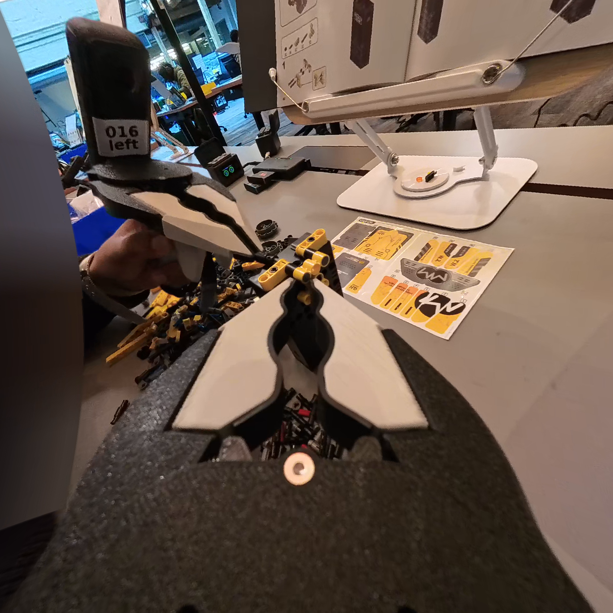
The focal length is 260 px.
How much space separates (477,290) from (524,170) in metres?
0.213

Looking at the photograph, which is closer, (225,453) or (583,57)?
(225,453)

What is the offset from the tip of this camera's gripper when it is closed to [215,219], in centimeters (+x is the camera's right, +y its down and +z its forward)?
(-6.9, -5.1, 4.3)

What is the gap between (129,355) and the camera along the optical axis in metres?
0.320

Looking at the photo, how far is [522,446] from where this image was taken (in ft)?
0.507

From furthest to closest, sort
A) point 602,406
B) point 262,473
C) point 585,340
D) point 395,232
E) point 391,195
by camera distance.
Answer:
point 391,195
point 395,232
point 585,340
point 602,406
point 262,473

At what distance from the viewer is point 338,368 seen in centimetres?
8.0

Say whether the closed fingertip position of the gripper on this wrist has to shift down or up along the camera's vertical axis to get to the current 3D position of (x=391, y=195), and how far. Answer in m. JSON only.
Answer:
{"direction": "up", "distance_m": 0.150}

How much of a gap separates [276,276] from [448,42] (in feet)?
0.738

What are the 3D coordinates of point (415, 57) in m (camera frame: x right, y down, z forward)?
(0.091, -0.207, 0.214)

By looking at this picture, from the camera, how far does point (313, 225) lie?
39.7cm

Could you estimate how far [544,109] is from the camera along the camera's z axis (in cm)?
192.3

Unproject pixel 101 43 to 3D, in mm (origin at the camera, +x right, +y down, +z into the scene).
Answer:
(-129, -165, 162)

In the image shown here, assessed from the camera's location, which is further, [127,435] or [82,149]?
[82,149]

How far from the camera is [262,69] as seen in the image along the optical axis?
1.140 feet

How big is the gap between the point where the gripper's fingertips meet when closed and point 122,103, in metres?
0.198

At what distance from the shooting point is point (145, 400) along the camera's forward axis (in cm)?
7.0

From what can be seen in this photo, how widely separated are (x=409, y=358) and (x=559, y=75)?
23.9cm

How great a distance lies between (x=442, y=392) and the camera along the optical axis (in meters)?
0.073

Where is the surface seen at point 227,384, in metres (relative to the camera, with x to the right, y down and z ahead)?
(-0.023, 0.023, 0.075)

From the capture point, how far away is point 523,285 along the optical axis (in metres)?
0.224

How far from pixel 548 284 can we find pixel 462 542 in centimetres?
25.8

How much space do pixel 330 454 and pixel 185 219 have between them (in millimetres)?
187

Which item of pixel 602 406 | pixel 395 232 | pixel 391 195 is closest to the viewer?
pixel 602 406

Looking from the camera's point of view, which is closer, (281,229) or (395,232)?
(395,232)

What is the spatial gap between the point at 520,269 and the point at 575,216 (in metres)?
0.094

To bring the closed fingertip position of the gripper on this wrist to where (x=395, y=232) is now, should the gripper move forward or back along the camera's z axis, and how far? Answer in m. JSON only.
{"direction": "forward", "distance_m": 0.173}
